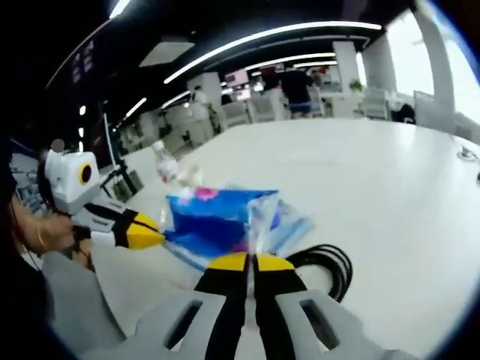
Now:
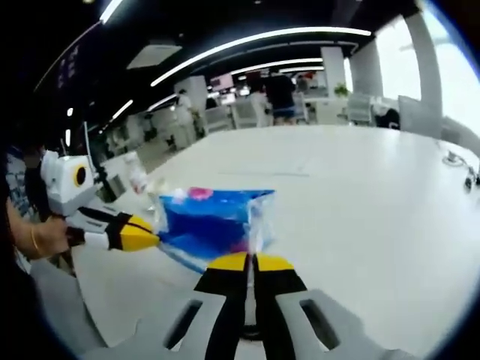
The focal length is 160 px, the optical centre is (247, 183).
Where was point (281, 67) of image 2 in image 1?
[295, 62]
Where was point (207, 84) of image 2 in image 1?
[221, 80]
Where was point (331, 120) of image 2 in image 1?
[348, 115]
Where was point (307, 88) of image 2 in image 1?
[321, 83]
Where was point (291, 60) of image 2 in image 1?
[304, 55]
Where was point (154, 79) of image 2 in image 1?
[167, 77]
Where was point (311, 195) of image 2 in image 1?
[345, 183]
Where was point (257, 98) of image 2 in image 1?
[274, 93]
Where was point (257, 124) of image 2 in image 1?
[275, 119]
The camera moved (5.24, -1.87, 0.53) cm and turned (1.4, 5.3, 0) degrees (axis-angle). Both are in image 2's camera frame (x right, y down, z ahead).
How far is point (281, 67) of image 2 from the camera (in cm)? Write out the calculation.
Same point in image 1: (295, 62)
Lens distortion: too large to triangulate
Estimated depth ≈ 435.8 cm
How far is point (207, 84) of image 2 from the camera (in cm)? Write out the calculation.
Same point in image 1: (221, 80)
Lens distortion: too large to triangulate
Estimated depth ≈ 473.4 cm
